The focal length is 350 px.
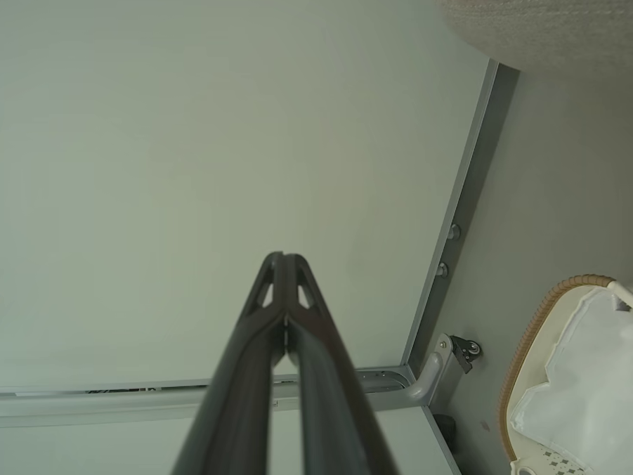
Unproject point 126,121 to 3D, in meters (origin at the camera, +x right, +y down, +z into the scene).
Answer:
(-0.316, -0.195, 0.536)

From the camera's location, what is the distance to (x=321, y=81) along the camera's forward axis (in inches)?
22.66

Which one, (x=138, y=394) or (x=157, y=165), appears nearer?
(x=157, y=165)

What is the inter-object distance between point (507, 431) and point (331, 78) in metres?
0.58

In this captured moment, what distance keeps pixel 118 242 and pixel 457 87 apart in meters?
0.69

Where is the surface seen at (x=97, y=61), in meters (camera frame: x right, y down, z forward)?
(-0.339, -0.274, 0.488)

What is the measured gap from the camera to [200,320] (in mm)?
765

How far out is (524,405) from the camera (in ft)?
1.60

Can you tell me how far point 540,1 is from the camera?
0.21m

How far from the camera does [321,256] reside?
750 mm

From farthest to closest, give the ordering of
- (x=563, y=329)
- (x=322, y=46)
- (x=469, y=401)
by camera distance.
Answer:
1. (x=469, y=401)
2. (x=322, y=46)
3. (x=563, y=329)

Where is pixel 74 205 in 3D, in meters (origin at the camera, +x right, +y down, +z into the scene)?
(-0.442, -0.058, 0.576)

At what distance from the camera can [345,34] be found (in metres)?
0.55

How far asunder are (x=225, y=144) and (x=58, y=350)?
628 millimetres

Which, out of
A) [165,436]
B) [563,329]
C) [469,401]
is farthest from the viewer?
[469,401]

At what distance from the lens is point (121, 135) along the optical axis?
544 millimetres

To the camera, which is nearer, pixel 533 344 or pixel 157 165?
pixel 533 344

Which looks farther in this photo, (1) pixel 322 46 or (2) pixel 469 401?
(2) pixel 469 401

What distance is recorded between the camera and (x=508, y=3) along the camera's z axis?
0.23 metres

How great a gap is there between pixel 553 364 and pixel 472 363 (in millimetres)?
359

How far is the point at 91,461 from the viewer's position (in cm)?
62.8

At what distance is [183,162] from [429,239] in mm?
536

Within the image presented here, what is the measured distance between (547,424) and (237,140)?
0.62 meters
